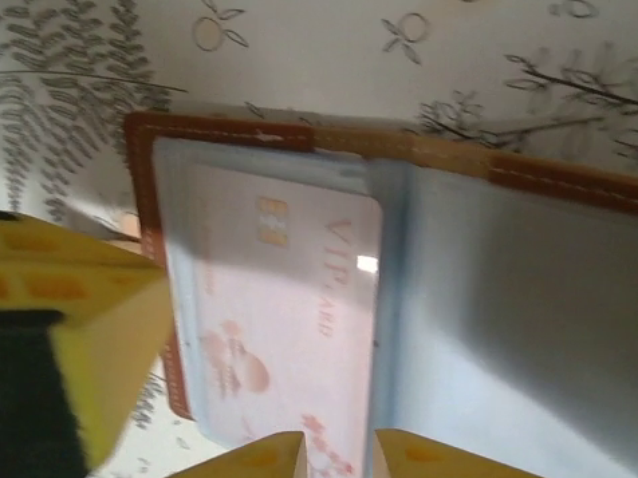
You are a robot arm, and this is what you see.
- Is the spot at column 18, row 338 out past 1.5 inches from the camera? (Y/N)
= Y
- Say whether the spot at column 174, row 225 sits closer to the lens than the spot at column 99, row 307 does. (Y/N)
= N
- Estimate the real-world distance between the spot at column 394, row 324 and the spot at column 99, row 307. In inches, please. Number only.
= 2.5
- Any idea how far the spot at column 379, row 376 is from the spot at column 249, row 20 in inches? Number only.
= 3.5
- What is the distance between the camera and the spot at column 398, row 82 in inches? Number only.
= 4.4
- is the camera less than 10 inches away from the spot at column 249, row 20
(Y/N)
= Y
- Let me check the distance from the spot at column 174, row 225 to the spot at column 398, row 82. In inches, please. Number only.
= 2.8
